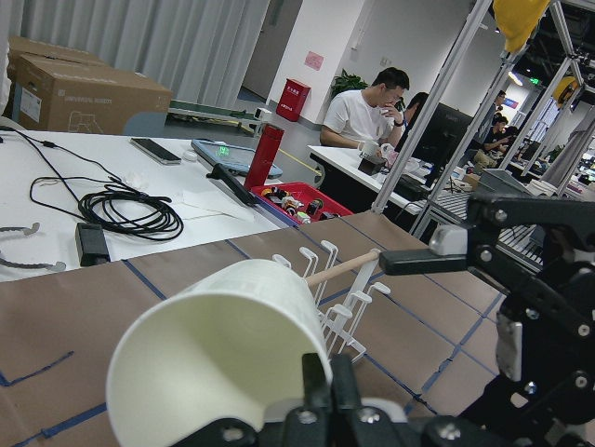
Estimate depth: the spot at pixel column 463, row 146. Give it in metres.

1.84

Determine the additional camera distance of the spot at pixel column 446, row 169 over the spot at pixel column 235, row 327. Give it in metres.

1.67

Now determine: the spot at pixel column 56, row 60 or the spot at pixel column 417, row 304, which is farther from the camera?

spot at pixel column 56, row 60

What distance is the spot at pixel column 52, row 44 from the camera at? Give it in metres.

3.16

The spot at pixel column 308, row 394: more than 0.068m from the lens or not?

yes

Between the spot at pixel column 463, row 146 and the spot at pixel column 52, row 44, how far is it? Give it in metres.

3.01

